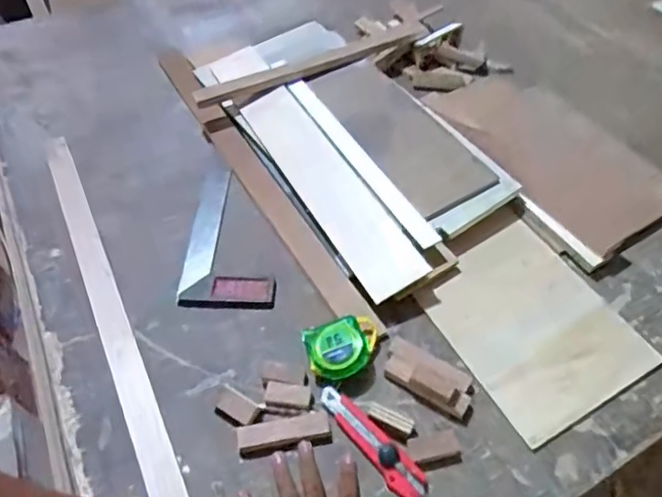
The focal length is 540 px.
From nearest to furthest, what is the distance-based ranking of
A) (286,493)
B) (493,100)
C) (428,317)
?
(286,493), (428,317), (493,100)

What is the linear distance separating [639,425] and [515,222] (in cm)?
29.9

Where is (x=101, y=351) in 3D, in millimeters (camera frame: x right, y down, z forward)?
(-282, 126, 674)

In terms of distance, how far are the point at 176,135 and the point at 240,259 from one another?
1.117 feet

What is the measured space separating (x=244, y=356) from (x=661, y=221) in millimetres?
627

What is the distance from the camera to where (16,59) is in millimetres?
1126

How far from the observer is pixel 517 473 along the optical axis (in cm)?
58.1

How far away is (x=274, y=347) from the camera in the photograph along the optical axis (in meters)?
0.660

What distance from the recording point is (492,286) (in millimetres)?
731

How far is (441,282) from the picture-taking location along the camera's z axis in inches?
28.67

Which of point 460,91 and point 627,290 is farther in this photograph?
point 460,91

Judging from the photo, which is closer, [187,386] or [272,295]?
[187,386]

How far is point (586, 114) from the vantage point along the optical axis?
3.083ft

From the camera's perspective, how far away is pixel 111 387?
2.116 feet

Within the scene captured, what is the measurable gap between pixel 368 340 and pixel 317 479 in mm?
172

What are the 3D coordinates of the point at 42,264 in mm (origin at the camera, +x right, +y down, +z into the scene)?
(-408, 22, 772)

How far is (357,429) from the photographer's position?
23.88 inches

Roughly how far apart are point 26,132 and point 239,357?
27.13 inches

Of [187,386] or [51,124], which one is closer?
[187,386]

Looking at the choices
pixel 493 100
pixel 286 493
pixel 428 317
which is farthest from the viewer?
pixel 493 100

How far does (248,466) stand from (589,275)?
50.1 cm

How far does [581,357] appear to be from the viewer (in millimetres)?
662

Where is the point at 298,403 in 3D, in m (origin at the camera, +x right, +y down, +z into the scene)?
(-0.037, 0.175, 0.620)
